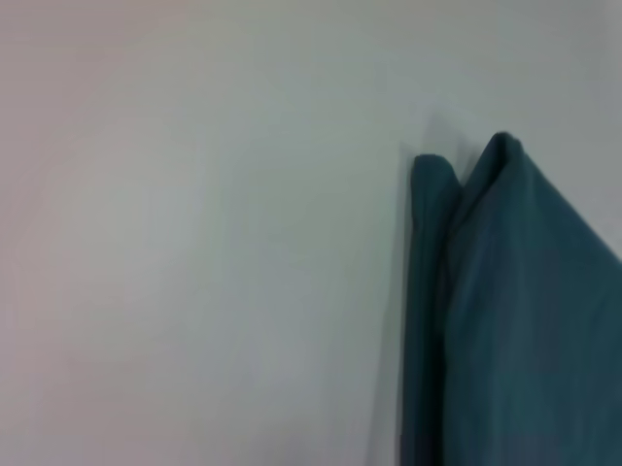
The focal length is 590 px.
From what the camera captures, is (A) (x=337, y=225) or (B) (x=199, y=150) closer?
(B) (x=199, y=150)

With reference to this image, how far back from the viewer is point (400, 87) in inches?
13.59

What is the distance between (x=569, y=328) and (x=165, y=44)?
28.1 centimetres

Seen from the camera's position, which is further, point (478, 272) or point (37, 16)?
point (478, 272)

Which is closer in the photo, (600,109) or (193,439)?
(193,439)

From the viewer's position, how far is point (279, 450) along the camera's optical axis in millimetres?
207

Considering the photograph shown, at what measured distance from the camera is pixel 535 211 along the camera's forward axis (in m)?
0.39

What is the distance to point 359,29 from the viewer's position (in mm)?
339

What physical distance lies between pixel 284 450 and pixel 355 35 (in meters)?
0.23

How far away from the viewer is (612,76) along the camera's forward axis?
662 mm

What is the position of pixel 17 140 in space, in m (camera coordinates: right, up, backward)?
(-0.089, 0.030, -0.185)

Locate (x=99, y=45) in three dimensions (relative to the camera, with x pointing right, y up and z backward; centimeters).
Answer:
(-7.4, 6.9, -21.5)

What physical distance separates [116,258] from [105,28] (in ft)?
0.29

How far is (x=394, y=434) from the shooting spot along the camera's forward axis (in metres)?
0.24

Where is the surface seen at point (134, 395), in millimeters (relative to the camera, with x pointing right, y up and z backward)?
(-51, -48, -180)

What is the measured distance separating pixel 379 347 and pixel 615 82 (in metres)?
0.55

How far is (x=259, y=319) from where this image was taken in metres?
0.22

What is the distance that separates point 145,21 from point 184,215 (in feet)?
0.26

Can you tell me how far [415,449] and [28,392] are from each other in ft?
0.51

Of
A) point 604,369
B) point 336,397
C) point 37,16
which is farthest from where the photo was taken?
point 604,369

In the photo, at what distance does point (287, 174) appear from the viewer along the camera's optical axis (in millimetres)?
256

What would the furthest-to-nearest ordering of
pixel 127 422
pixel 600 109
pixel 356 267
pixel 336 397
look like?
pixel 600 109 > pixel 356 267 > pixel 336 397 > pixel 127 422

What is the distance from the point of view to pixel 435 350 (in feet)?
0.92
